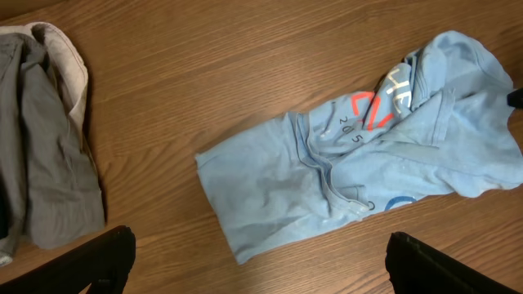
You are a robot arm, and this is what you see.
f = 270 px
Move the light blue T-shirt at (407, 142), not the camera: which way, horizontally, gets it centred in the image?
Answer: left
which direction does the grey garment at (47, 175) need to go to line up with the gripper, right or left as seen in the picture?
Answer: right
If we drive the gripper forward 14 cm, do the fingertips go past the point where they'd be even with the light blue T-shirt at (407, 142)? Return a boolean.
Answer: false
